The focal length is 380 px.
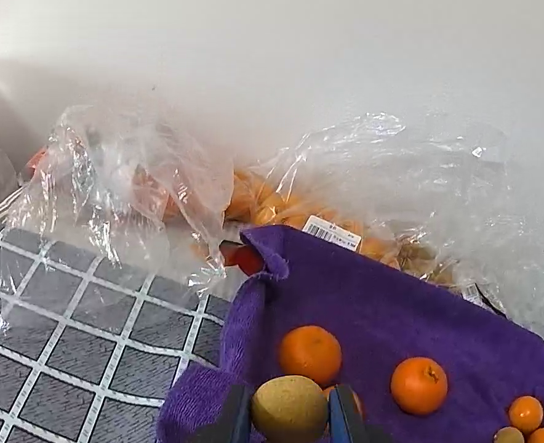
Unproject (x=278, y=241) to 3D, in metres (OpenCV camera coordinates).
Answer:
(0.005, 0.017, 0.313)

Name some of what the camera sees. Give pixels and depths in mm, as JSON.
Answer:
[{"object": "brownish-green fruit", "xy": [290, 409], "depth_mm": 100}]

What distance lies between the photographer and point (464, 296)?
0.367 metres

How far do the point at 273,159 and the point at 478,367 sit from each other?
11.89 inches

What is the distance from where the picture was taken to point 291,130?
44.0 cm

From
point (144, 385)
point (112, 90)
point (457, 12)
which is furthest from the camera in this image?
point (112, 90)

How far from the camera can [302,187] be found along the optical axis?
0.400 metres

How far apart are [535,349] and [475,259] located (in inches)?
5.09

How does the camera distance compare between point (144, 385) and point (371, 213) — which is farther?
point (371, 213)

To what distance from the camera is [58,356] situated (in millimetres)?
190

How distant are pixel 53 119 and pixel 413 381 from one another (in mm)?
512

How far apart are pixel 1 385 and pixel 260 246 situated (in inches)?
8.10

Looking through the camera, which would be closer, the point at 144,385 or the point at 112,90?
the point at 144,385

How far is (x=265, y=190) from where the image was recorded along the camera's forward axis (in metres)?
0.393

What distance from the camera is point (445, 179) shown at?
417 millimetres

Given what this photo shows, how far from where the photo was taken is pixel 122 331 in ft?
0.728

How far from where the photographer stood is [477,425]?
236 mm

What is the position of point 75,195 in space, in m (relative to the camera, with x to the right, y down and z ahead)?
(-0.152, -0.027, 0.268)
